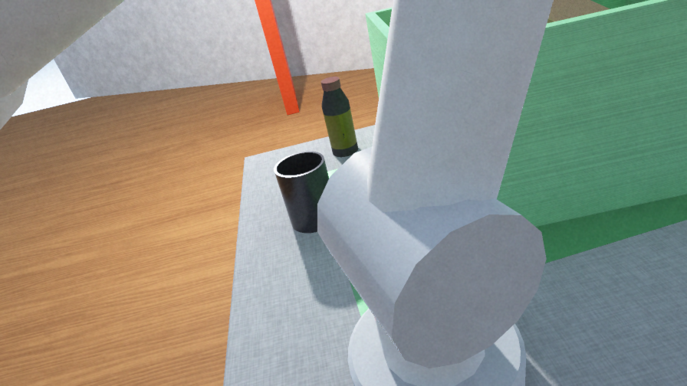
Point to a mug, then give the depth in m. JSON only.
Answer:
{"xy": [302, 188], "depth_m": 0.529}

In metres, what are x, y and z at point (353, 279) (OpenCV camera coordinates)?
(0.007, 0.054, 0.272)

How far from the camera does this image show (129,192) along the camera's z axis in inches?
96.22

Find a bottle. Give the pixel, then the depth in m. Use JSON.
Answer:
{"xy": [338, 119], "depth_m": 0.695}

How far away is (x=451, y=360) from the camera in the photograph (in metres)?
0.266

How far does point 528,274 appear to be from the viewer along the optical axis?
0.852 ft

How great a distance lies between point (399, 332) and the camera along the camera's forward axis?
0.767ft

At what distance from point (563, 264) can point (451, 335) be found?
0.241 m

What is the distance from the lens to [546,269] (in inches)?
17.12

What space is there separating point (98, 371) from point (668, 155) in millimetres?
1569

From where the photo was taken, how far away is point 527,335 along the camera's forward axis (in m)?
0.375

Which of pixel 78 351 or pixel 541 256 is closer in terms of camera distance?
pixel 541 256

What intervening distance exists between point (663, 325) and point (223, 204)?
195.9 cm

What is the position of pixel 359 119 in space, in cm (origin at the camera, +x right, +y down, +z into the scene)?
(9.8, -45.5, 267.6)

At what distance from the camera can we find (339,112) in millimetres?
690

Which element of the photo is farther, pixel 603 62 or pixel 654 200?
pixel 654 200

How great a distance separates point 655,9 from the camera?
377 mm

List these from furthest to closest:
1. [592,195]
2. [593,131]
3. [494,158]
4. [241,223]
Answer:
[241,223] → [592,195] → [593,131] → [494,158]

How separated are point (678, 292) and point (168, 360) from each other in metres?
1.359
